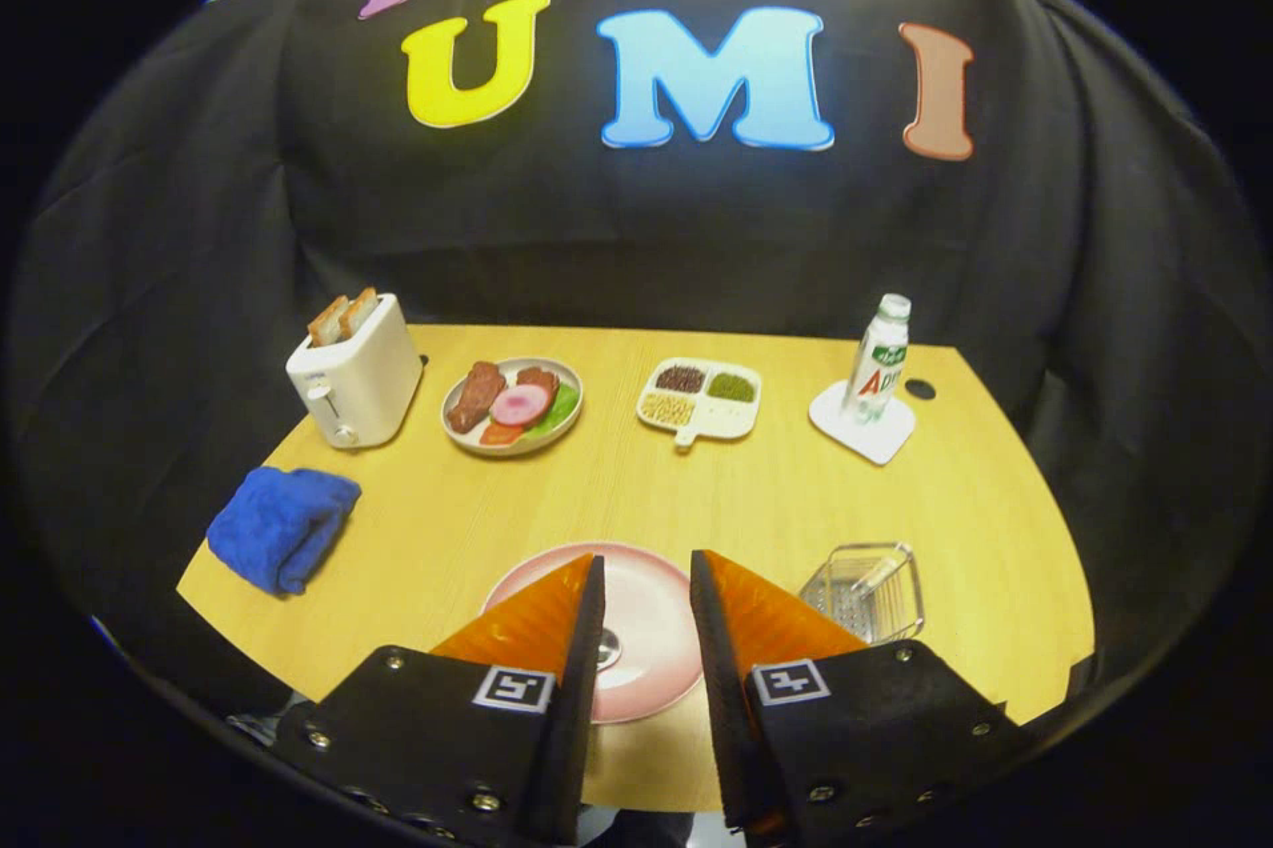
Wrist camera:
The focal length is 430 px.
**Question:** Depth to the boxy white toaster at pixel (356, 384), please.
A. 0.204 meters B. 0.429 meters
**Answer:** B.

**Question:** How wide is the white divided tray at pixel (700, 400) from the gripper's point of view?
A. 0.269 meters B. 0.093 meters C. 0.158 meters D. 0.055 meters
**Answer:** C.

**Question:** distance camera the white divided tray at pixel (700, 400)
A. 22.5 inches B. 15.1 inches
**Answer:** A.

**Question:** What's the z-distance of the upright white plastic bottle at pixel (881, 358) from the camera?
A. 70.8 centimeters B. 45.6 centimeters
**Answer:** B.

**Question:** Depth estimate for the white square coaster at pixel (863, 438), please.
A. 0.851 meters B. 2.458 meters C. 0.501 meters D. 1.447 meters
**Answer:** C.

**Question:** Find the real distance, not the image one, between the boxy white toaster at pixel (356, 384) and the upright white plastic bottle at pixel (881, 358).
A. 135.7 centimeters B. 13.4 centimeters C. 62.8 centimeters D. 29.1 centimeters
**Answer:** C.

